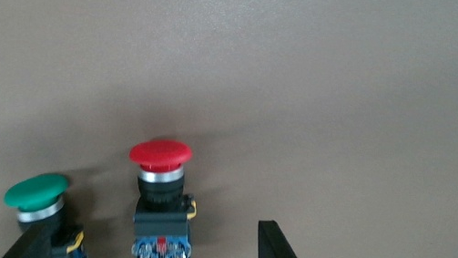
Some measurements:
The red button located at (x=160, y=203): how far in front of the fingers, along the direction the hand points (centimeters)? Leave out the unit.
5.3
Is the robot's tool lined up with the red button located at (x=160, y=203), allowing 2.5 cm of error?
yep
